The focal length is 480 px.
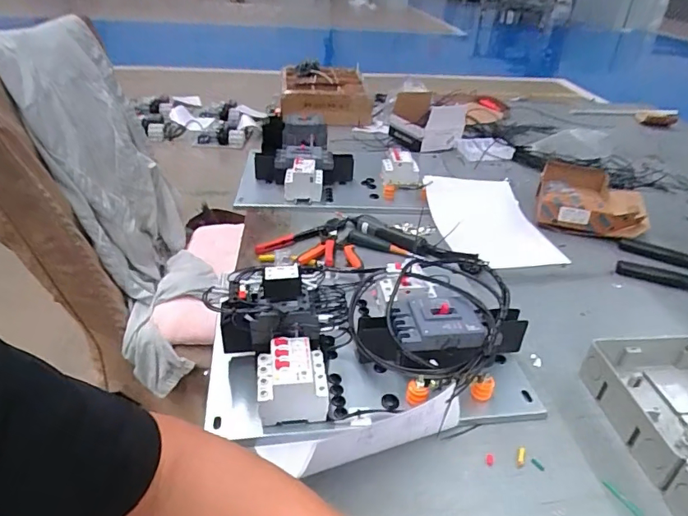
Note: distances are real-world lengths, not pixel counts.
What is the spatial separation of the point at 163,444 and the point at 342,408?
27.3cm

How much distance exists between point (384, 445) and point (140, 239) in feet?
2.35

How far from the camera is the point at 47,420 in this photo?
0.29m

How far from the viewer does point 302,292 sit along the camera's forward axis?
592 millimetres

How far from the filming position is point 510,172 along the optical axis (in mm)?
1243

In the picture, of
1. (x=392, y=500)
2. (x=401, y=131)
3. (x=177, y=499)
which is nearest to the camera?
(x=177, y=499)

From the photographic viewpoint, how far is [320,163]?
3.394 feet

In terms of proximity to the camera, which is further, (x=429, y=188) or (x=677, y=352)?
(x=429, y=188)

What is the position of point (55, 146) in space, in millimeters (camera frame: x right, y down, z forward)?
(-483, -187, 802)

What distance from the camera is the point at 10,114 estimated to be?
28.74 inches

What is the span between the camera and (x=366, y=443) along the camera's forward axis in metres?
0.47

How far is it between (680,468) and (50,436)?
1.852 ft

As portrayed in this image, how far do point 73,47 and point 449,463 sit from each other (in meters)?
0.96

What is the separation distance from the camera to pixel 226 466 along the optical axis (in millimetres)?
334

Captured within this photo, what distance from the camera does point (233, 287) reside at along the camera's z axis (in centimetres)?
58.0

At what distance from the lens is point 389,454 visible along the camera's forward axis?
517mm

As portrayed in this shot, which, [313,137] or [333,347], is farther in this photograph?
[313,137]

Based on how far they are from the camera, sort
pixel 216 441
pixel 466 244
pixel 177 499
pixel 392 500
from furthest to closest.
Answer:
pixel 466 244 > pixel 392 500 > pixel 216 441 > pixel 177 499

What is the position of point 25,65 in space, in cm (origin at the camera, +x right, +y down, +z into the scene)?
(-51.8, -31.3, 77.9)

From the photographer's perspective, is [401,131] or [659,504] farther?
[401,131]

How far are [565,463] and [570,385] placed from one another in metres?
0.13

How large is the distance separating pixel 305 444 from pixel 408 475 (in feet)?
0.40

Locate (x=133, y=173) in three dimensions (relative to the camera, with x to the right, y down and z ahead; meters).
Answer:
(-0.418, -0.167, 0.951)
